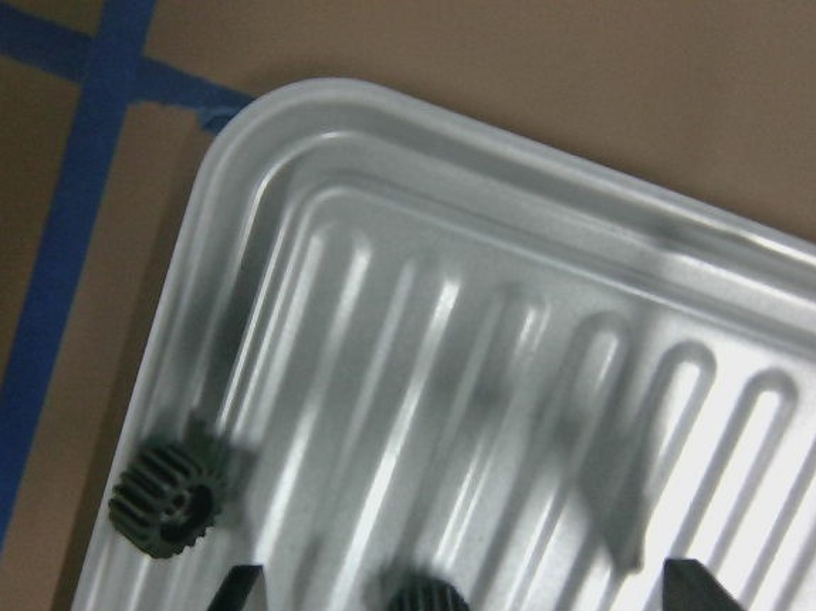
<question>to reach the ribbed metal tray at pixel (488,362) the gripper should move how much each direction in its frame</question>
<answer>Right 5 millimeters, then up 54 millimeters, then back 7 millimeters</answer>
